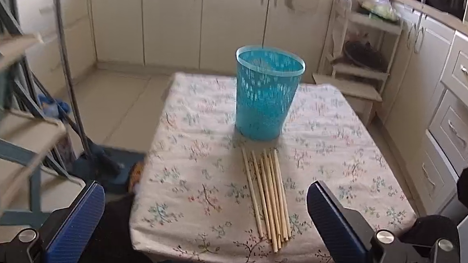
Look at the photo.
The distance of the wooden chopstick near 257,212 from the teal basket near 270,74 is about 0.228 m.
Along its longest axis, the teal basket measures 0.194 m.
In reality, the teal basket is 0.112 m wide.
